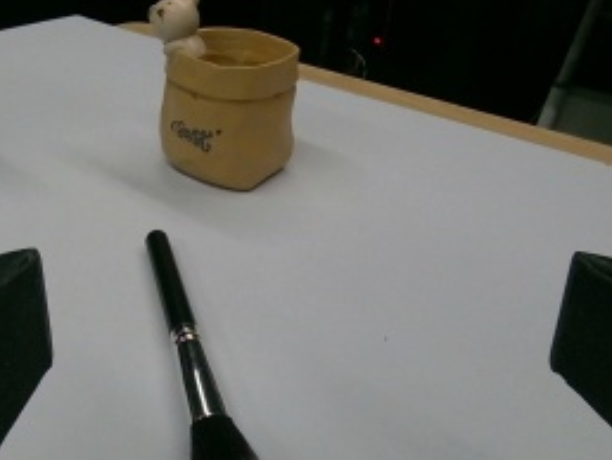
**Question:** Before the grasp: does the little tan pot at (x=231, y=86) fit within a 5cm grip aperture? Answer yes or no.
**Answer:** No

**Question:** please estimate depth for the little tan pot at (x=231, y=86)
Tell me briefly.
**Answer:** In this image, the depth of the little tan pot at (x=231, y=86) is roughly 27.5cm.

